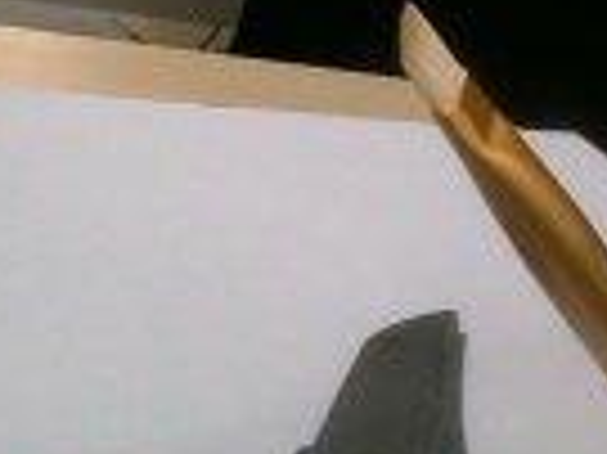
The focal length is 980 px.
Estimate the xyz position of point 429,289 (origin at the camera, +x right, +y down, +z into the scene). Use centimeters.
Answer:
(4.8, 2.4, 37.1)

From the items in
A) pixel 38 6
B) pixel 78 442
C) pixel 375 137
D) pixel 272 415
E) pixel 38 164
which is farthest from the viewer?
pixel 38 6

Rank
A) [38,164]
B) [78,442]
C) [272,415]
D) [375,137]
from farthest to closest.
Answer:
[375,137], [38,164], [272,415], [78,442]

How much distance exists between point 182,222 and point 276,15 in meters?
1.212

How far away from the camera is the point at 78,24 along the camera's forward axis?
1.843m

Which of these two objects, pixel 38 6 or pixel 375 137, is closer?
pixel 375 137

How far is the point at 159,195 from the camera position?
36.1cm

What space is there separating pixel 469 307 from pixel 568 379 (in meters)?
0.048

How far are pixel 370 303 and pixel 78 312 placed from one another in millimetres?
103

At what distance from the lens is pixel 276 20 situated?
1.529m

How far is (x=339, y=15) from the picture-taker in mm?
1554

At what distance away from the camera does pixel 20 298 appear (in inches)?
11.15

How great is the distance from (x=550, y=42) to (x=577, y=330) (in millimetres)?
1449

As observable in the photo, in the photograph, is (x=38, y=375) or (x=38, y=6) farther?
(x=38, y=6)

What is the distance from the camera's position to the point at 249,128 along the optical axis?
446 mm

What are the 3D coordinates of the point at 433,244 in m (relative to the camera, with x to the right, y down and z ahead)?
(0.055, 0.007, 0.408)

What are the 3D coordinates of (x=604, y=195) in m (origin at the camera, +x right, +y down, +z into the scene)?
(0.173, -0.020, 0.548)

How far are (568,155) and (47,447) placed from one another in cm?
42.9

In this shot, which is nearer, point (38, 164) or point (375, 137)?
point (38, 164)

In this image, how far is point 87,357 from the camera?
269 mm

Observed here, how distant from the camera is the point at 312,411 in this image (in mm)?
281

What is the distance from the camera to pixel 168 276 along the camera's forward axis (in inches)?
12.50

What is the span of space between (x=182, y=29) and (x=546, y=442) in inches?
69.15
